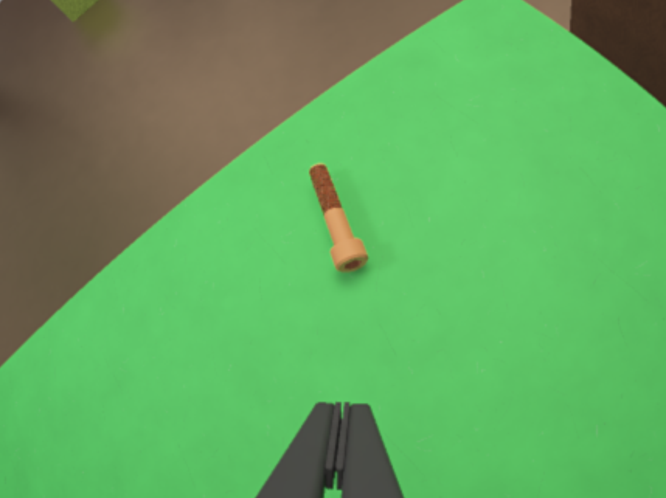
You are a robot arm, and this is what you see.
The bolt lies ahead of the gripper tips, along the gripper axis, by 0.299 metres.
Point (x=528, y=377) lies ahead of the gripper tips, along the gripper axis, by 0.204 metres.
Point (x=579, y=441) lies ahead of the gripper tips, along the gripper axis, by 0.163 metres.
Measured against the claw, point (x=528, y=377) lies right.
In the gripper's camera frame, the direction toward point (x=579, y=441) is down.
